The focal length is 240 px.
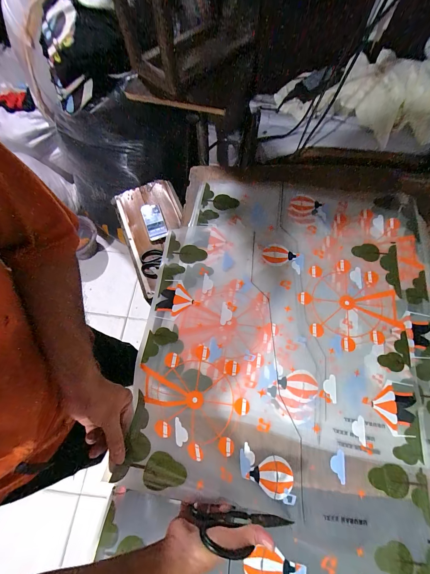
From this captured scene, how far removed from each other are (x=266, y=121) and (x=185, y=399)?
82.1cm

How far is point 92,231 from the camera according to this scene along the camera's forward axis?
1427mm

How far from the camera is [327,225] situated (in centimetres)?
64.8

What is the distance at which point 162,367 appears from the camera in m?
0.513

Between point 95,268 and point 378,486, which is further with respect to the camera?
point 95,268

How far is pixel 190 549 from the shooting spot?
1.030 feet

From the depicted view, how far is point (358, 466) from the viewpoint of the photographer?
17.95 inches

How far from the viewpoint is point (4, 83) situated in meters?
1.520

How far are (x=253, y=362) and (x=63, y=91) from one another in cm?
122.8

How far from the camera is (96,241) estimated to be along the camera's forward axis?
1506 millimetres

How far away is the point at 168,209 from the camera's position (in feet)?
3.104

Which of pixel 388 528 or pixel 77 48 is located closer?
pixel 388 528

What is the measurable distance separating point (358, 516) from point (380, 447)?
12.3cm

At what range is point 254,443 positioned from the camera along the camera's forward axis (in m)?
0.470

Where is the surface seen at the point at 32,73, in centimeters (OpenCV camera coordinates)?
(-90.2, -105.0, 117.3)

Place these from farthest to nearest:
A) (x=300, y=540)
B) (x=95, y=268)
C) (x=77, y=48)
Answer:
(x=95, y=268), (x=77, y=48), (x=300, y=540)

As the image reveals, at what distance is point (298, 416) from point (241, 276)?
0.328 meters

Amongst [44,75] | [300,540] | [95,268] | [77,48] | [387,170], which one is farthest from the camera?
[95,268]

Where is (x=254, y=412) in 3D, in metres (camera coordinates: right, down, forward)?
(0.081, 0.259, 0.491)

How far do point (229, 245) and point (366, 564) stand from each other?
0.662m

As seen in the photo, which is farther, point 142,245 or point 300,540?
point 142,245

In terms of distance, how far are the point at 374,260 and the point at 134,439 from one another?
651 millimetres

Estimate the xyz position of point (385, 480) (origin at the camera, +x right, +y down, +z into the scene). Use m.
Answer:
(0.321, 0.364, 0.448)
